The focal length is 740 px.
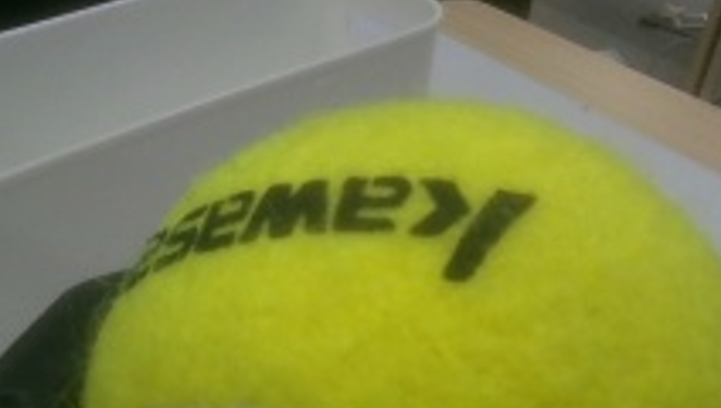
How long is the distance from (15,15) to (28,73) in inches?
38.56

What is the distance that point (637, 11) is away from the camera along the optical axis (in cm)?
217.8

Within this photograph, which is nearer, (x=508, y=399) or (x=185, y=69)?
(x=508, y=399)

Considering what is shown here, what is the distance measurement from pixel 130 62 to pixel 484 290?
29.8 centimetres

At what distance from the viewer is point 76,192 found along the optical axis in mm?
226

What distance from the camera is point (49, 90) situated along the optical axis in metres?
0.30

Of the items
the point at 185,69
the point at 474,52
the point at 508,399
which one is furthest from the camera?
the point at 474,52

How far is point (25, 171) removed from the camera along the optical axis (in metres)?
0.21

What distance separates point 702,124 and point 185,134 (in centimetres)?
35.0

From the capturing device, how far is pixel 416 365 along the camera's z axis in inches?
1.79

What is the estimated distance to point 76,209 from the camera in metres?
0.23

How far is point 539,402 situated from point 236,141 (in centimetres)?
22.3

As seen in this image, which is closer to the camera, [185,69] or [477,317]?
[477,317]

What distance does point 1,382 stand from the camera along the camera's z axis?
0.07 meters

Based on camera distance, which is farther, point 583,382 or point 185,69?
point 185,69

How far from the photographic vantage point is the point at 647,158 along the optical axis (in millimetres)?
396

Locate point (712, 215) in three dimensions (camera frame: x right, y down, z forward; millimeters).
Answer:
(166, 6, 356)

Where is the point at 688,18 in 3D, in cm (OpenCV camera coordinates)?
(91.1, -51.0, 213.9)

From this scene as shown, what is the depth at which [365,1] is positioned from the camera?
34.2cm

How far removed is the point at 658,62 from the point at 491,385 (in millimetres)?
2072

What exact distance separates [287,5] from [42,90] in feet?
0.40

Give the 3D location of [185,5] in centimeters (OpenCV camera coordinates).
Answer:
(-7.6, -8.5, 32.3)

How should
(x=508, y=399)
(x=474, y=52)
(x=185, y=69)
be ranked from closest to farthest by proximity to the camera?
(x=508, y=399) < (x=185, y=69) < (x=474, y=52)
